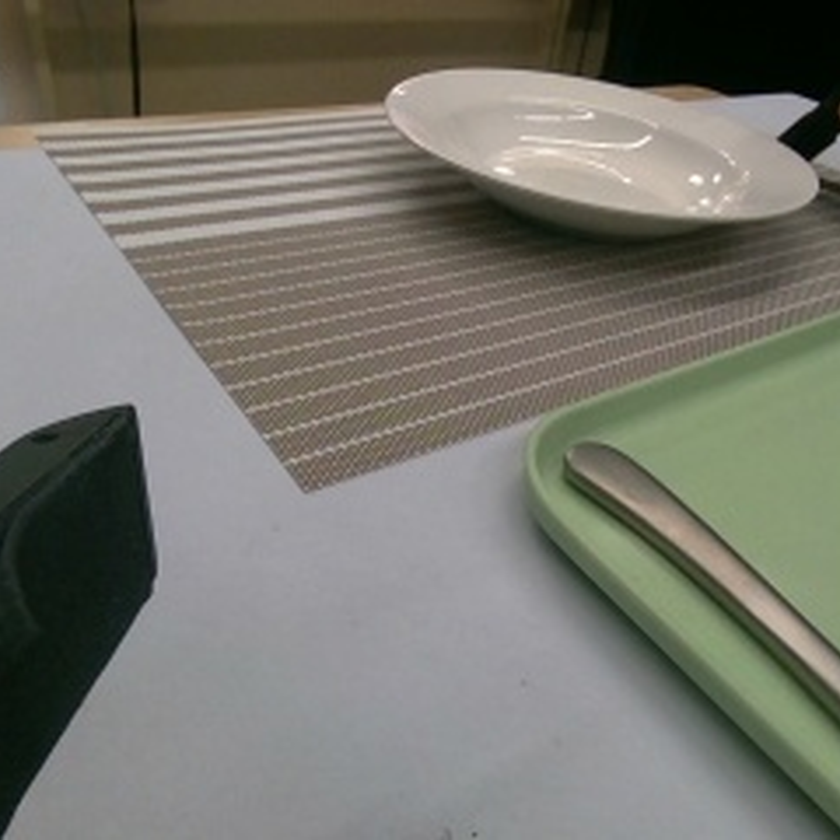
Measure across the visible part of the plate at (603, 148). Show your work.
Actual span ≈ 19.6 cm
Edge pixels: (386, 111), (807, 204)
Span in the image = √((807 - 386)² + (204 - 111)²) = 431 px
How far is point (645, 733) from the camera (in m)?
0.157
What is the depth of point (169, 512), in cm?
18.7
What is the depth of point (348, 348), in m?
0.256
